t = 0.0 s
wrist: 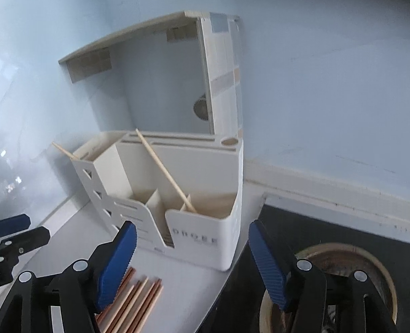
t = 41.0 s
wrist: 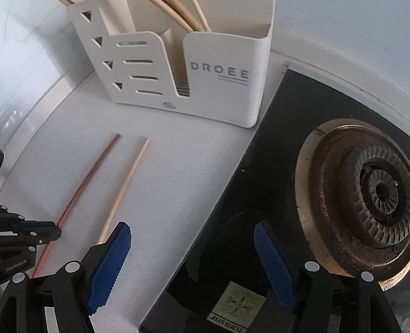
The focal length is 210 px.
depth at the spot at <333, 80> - 27.6 cm
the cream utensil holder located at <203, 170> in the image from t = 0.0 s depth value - 21.9 cm
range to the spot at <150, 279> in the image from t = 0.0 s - 25.8 cm
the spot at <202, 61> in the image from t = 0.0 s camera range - 20.1 cm
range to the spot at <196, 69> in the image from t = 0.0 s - 33.5 cm
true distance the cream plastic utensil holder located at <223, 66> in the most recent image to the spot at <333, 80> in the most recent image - 23.1 cm
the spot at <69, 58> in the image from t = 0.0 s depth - 27.2 cm
